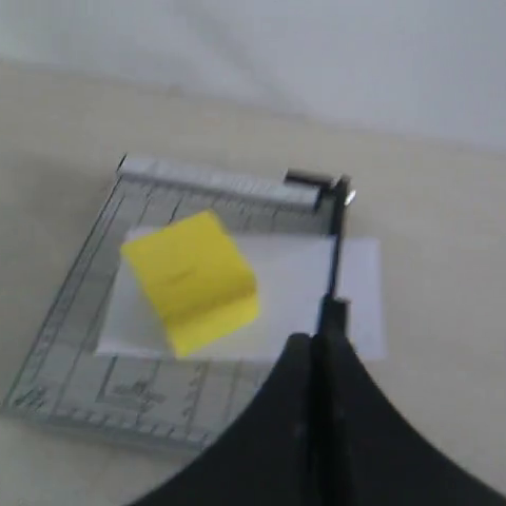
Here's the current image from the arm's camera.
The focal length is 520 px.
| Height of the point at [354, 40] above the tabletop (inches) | 4 |
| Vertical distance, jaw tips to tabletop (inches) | 10 |
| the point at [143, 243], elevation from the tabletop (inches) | 4 |
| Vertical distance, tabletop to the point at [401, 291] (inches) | 0 |
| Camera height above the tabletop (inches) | 14 |
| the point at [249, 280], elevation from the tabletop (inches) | 4 |
